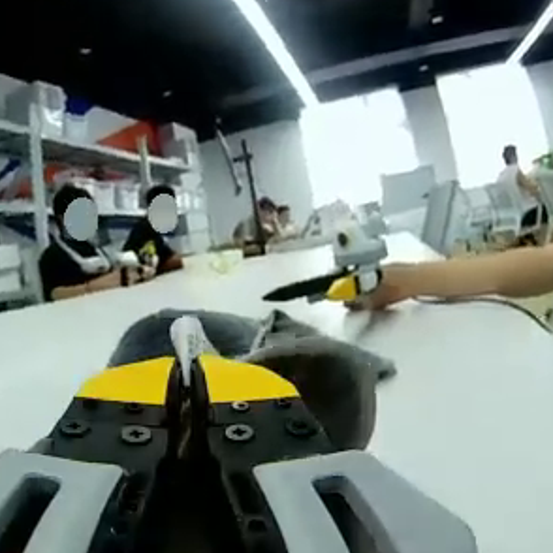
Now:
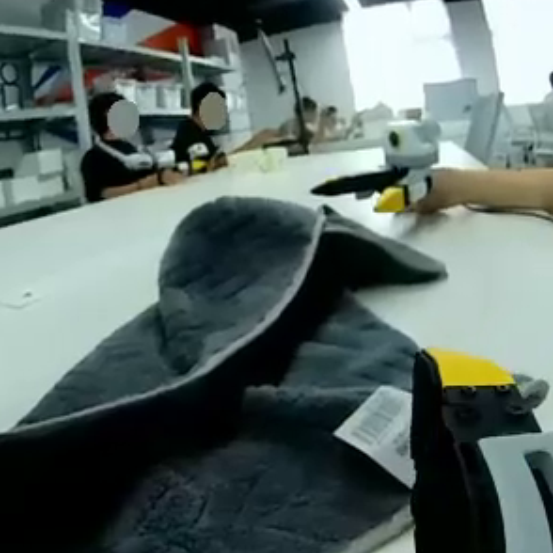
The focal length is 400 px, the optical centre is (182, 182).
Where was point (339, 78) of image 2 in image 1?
[296, 175]
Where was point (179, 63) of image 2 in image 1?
[138, 162]
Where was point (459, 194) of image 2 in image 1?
[410, 288]
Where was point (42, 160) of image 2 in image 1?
[0, 254]
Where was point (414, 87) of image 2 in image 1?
[373, 180]
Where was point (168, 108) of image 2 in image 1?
[125, 208]
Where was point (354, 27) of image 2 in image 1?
[311, 123]
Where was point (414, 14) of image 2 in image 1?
[370, 106]
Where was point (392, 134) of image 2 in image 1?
[340, 235]
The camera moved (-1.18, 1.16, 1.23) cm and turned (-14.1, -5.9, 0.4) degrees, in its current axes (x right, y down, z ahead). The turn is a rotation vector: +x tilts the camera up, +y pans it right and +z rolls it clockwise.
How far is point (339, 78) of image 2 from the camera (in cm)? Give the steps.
Match in image 1: (296, 175)
Lens distortion: too large to triangulate
Depth by eye ~ 564.9 cm
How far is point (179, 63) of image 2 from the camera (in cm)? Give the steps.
Match in image 1: (138, 162)
Lens distortion: small
Corrected for the turn = (138, 162) rotated by (14.1, 5.9, -0.4) degrees = (178, 61)
Parallax in y = 61 - 63 = -2 px, too small to triangulate
Depth by eye ~ 405.9 cm
